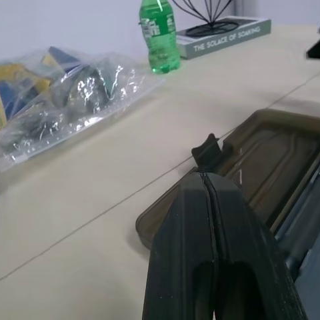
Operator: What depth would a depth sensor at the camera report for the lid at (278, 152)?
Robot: about 9.3 inches
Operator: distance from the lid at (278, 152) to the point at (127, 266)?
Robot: about 6.5 inches
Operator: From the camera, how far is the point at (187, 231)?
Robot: about 2.5 inches
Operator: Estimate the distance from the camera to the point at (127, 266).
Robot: about 7.2 inches
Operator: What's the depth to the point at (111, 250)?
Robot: about 7.8 inches
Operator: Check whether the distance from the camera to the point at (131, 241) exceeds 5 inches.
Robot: yep
